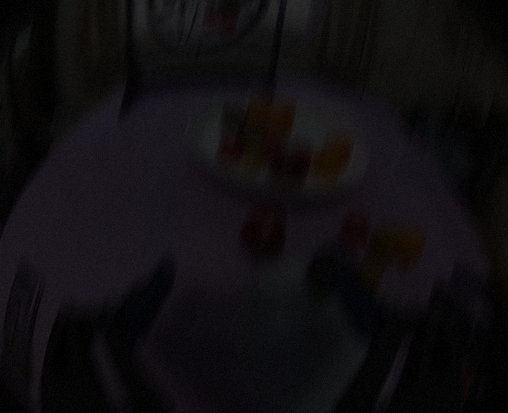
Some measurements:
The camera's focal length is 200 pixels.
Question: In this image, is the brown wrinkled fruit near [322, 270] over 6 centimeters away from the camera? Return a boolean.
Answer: True

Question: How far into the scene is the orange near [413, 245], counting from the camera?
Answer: From where the picture was taken, the orange near [413, 245] is about 15.4 centimeters away.

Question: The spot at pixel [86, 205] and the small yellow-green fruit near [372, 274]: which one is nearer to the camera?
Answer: Between the spot at pixel [86, 205] and the small yellow-green fruit near [372, 274], the one that comes first in depth is the small yellow-green fruit near [372, 274].

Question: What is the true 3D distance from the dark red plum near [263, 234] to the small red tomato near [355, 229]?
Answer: The real-world distance between the dark red plum near [263, 234] and the small red tomato near [355, 229] is approximately 9.7 centimeters.

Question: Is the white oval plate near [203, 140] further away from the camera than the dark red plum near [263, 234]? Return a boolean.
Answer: True

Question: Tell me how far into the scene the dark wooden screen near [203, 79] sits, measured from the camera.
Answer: The picture puts the dark wooden screen near [203, 79] at a depth of 37.5 centimeters.

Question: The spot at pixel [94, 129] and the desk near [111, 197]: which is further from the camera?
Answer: Seen from the camera, of the spot at pixel [94, 129] and the desk near [111, 197] the further one is the spot at pixel [94, 129].

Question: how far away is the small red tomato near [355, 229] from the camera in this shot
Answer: The small red tomato near [355, 229] lies at roughly 17.3 centimeters from the camera.

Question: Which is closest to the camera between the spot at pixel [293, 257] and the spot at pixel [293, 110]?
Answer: Between the spot at pixel [293, 257] and the spot at pixel [293, 110], the lens is nearest to the spot at pixel [293, 257].

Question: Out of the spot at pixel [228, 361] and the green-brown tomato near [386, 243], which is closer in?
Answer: Of the spot at pixel [228, 361] and the green-brown tomato near [386, 243], the one in front from the camera's view is the spot at pixel [228, 361].

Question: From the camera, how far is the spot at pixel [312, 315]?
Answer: The distance from the camera to the spot at pixel [312, 315] comes out to 13.7 centimeters.

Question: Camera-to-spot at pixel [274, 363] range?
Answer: The estimated depth of the spot at pixel [274, 363] from the camera is 11.1 centimeters.

